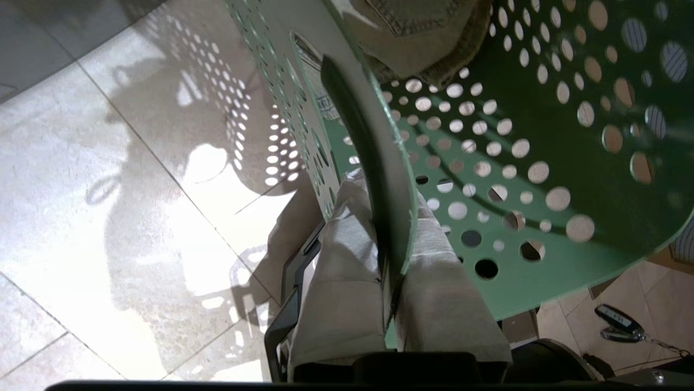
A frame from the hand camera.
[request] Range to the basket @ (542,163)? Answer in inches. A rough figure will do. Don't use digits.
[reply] Eleven inches
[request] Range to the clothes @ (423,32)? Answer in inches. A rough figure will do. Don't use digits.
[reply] Thirteen inches
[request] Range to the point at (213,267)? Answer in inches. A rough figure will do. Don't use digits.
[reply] Thirty inches
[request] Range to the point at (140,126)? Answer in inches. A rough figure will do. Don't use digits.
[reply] Twenty-seven inches
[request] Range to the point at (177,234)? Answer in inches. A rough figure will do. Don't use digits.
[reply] Twenty-nine inches
